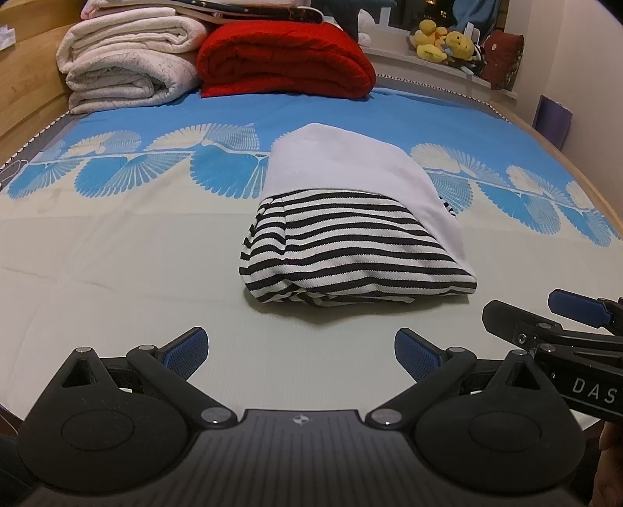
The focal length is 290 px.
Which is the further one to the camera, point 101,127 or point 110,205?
point 101,127

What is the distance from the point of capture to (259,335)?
11.68 inches

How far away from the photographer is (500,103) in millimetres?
1212

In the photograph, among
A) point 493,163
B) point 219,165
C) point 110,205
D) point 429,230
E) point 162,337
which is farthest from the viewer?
point 493,163

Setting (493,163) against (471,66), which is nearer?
(493,163)

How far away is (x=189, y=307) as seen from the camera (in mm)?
312

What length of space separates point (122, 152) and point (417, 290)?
679mm

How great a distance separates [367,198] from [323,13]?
3.237 ft

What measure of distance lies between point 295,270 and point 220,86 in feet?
2.77

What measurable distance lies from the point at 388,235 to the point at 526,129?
1342 millimetres

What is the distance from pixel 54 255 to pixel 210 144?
39.5 centimetres

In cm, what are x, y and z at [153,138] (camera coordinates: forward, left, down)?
(60.7, 37.4, -30.6)

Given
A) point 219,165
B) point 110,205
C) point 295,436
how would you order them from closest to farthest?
point 295,436 → point 110,205 → point 219,165

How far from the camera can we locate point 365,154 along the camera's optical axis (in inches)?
15.22

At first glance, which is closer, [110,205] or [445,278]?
[445,278]

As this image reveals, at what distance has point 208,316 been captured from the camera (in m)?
0.31

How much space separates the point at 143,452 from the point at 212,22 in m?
1.14

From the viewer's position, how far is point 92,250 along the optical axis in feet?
1.17

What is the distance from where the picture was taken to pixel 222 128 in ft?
2.10

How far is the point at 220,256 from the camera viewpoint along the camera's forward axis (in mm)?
367

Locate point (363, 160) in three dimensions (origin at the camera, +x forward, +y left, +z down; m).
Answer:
(0.378, -0.081, -0.140)

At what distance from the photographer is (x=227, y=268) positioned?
1.163 ft

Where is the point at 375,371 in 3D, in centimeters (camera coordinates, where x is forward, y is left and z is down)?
(27.7, -7.3, 11.2)
